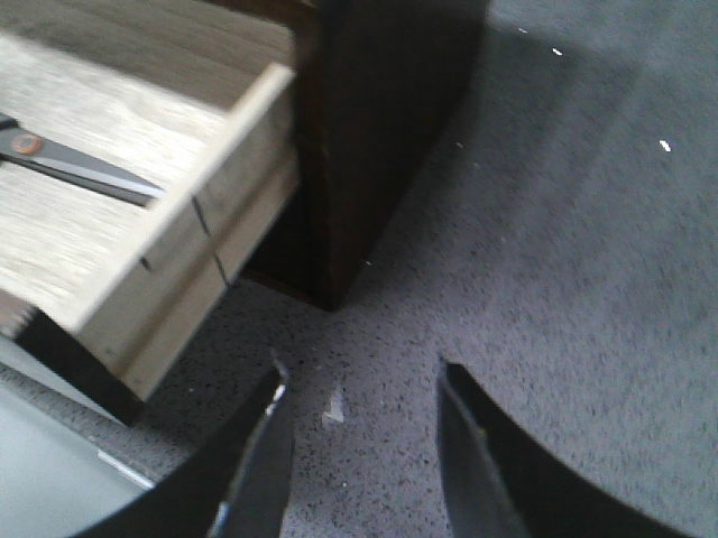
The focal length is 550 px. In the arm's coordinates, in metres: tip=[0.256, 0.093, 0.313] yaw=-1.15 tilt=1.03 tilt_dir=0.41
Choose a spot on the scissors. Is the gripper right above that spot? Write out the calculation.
Scissors: at (24, 148)
Where the gripper would land: below the image
Offset right in the image ≈ -0.151 m
Offset up in the image ≈ 0.151 m
Image right, in the arm's axes = (cos(yaw), sin(yaw)) = (cos(-1.15), sin(-1.15)) = (0.408, -0.913)
Image up, in the arm's axes = (-sin(yaw), cos(yaw)) = (0.913, 0.408)
Move = offset right × image right + offset up × image up = -0.151 × (0.408, -0.913) + 0.151 × (0.913, 0.408) = (0.076, 0.199) m
New position = tip + move = (0.256, 0.093) + (0.076, 0.199) = (0.332, 0.292) m
Length of the move = √(0.076² + 0.199²) = 0.213 m
Lined up (within 0.02 m)? 0.213 ≥ 0.02, so no
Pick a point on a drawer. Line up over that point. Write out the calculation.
Drawer: at (171, 90)
Where the gripper would land: below the image
Offset right in the image ≈ -0.094 m
Offset up in the image ≈ 0.198 m
Image right, in the arm's axes = (cos(yaw), sin(yaw)) = (cos(-1.15), sin(-1.15)) = (0.408, -0.913)
Image up, in the arm's axes = (-sin(yaw), cos(yaw)) = (0.913, 0.408)
Move = offset right × image right + offset up × image up = -0.094 × (0.408, -0.913) + 0.198 × (0.913, 0.408) = (0.142, 0.167) m
New position = tip + move = (0.256, 0.093) + (0.142, 0.167) = (0.398, 0.260) m
Length of the move = √(0.142² + 0.167²) = 0.219 m
Already lined up (within 0.02 m)? 0.219 ≥ 0.02, so no
